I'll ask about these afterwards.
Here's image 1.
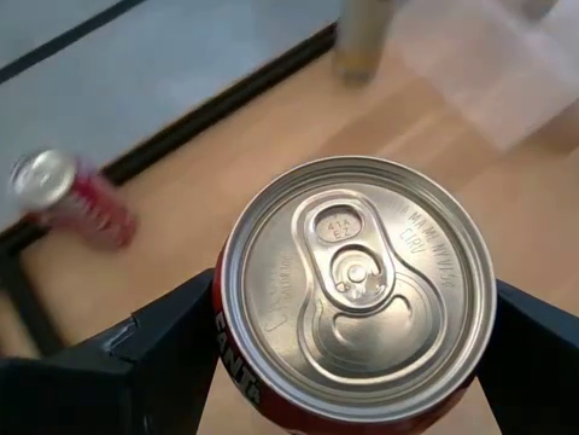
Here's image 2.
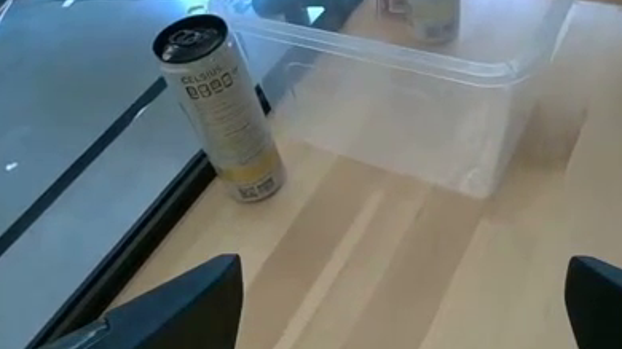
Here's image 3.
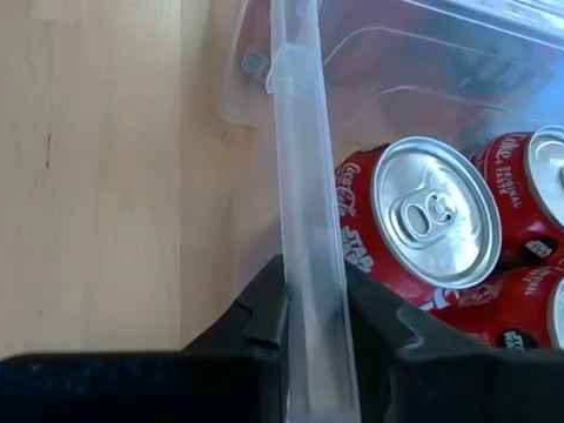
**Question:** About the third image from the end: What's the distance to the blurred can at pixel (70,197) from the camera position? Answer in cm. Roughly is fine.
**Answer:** 32

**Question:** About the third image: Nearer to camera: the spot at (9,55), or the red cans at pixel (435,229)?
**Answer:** red cans at pixel (435,229)

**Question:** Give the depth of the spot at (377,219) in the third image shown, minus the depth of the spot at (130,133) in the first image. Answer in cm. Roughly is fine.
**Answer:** -133

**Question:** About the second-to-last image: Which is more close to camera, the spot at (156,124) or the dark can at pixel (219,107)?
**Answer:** dark can at pixel (219,107)

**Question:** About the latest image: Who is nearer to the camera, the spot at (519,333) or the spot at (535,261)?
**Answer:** spot at (519,333)

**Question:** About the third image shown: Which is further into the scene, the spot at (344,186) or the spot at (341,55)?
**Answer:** spot at (341,55)

